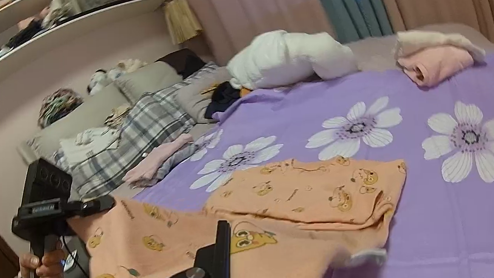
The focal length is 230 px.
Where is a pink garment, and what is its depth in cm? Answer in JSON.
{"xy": [151, 163], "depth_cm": 78.6}
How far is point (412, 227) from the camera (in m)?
0.226
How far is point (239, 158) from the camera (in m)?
0.652
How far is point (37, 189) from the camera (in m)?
0.230
